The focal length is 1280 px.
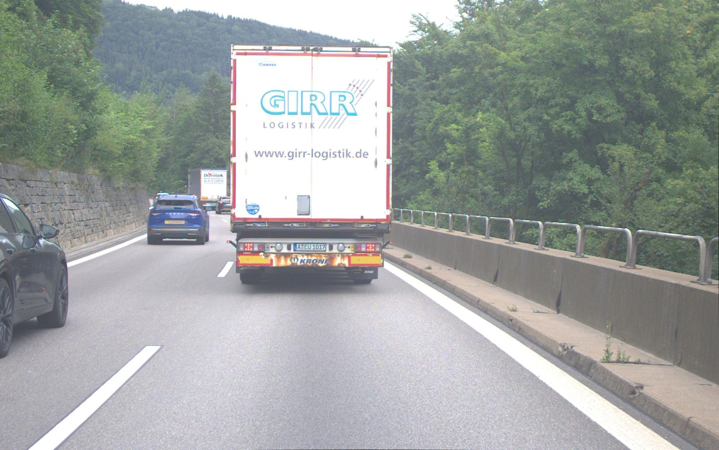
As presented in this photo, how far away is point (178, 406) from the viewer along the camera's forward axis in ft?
31.8

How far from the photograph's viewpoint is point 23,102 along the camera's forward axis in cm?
2920

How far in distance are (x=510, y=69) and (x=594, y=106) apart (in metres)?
3.10

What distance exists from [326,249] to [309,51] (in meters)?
3.04

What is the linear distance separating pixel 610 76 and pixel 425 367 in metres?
28.2

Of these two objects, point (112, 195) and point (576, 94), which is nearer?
point (576, 94)

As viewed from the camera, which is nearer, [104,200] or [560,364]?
[560,364]

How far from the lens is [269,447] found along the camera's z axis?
8073mm

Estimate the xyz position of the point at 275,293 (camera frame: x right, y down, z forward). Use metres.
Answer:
(-1.35, 1.20, 21.23)

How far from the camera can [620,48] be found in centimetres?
3844

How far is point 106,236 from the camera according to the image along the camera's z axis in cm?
4185

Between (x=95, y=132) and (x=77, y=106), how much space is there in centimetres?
246

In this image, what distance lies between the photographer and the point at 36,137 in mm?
32376

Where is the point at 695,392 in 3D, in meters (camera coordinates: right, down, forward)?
(2.53, 1.28, 9.61)

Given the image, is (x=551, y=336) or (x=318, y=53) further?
(x=318, y=53)

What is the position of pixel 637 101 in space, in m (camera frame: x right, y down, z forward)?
(8.61, -3.62, 39.43)

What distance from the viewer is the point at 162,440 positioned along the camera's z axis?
8.28 metres

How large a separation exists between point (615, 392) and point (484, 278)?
42.6 feet

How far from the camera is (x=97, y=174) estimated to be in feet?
143

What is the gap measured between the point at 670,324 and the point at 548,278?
6086mm

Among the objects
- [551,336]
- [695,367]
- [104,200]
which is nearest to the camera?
[695,367]

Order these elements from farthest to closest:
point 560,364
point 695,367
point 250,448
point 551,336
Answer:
point 551,336, point 560,364, point 695,367, point 250,448

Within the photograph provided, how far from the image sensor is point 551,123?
39.7 meters
